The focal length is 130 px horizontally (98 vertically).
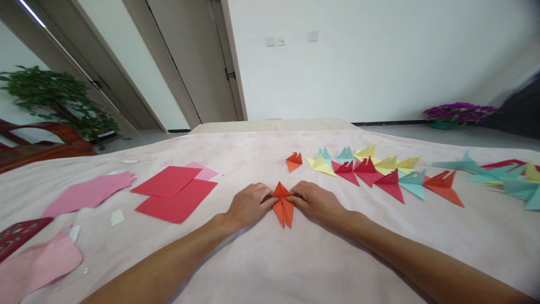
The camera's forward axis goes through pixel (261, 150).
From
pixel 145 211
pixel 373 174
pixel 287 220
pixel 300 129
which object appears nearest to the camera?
pixel 287 220

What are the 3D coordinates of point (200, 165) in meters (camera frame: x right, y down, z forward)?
(-0.229, 0.077, 0.495)

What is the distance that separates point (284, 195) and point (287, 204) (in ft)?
0.079

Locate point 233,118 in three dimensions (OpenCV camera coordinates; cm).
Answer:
(-48.1, -73.1, 231.7)

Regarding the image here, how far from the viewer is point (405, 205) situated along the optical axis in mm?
298

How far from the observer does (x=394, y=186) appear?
1.148 ft

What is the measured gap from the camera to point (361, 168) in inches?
15.77

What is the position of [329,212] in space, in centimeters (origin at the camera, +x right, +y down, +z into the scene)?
(12.9, 15.6, 25.0)

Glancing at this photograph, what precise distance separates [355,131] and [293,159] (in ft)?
1.541

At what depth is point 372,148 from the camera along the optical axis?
44.1cm

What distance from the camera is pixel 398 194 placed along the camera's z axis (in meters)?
0.328

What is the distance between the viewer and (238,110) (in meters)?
2.221

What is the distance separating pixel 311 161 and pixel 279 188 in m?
0.216

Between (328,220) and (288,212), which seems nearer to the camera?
(328,220)

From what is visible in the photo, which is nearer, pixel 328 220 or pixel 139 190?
pixel 328 220

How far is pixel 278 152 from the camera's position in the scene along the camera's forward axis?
1.766ft

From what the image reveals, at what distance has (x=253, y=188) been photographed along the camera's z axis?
31.2 centimetres

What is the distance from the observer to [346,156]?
46.8cm

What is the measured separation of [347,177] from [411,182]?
0.149 metres

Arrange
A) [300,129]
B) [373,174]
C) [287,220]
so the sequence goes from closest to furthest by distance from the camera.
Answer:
[287,220], [373,174], [300,129]

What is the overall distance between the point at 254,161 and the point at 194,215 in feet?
0.889

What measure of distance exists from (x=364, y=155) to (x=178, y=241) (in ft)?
1.925

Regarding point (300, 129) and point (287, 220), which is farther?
point (300, 129)
